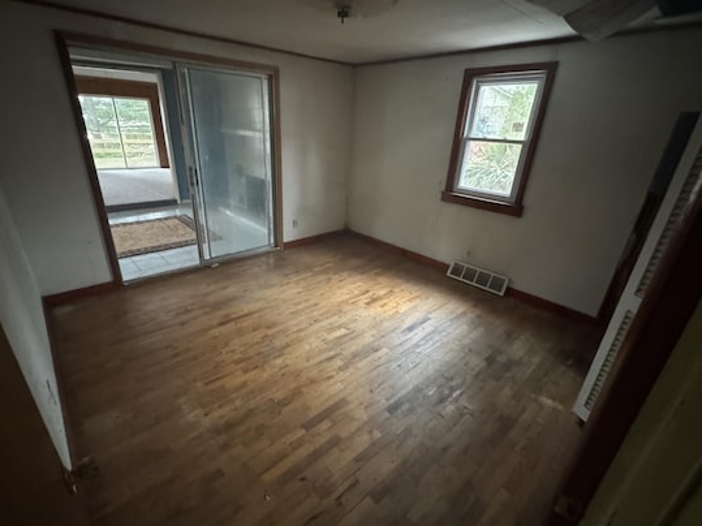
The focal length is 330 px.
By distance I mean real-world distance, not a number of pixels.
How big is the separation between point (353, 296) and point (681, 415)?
2929 mm

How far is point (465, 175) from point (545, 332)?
5.79 feet

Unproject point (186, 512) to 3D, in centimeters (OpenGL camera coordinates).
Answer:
(-72, -109, -140)

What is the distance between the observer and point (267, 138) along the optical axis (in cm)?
380

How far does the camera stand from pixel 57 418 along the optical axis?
4.64ft

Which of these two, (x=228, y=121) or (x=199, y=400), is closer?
(x=199, y=400)

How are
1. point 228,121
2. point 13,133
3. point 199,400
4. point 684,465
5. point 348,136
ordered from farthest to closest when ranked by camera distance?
point 348,136, point 228,121, point 13,133, point 199,400, point 684,465

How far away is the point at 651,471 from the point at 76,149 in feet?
11.9

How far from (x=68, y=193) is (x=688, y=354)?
362 centimetres

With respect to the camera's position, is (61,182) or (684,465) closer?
(684,465)

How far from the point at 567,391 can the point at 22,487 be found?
2.69 m

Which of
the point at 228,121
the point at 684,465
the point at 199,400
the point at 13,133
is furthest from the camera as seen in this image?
the point at 228,121

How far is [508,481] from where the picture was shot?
165cm

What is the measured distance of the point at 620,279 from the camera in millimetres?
2756

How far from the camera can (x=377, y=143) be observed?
4.31 m

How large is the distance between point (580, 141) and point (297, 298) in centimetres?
278

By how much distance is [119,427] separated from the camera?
1.74 m

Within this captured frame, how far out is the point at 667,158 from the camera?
2.42m

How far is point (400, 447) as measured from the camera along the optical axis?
178 cm

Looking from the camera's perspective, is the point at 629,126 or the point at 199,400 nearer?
the point at 199,400

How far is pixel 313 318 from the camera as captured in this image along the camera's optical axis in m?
2.87

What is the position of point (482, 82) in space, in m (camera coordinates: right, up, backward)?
(1.28, 1.76, -3.32)

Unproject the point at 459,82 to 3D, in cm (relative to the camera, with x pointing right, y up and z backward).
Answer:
(108, 182, -341)
